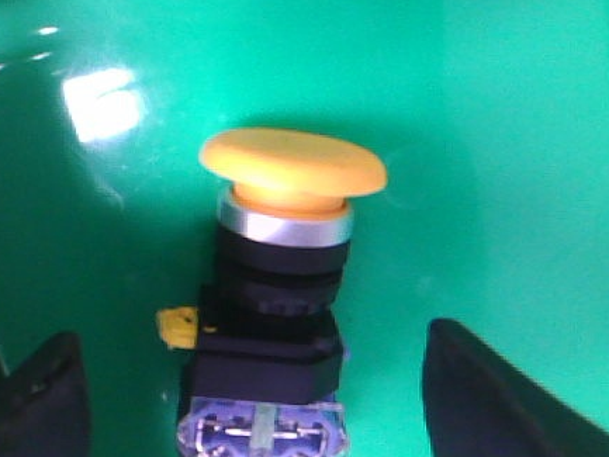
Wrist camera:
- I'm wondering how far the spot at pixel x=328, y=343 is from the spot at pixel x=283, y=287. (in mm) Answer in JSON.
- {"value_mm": 16}
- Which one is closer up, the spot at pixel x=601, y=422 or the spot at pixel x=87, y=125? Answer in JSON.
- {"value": "spot at pixel x=87, y=125"}
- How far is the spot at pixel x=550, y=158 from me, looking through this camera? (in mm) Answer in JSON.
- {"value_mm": 176}
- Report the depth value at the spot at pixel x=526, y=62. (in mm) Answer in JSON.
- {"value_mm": 169}
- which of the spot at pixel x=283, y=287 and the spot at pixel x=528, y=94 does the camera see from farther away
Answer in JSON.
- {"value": "spot at pixel x=528, y=94"}
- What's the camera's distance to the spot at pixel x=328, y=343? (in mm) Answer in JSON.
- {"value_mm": 145}
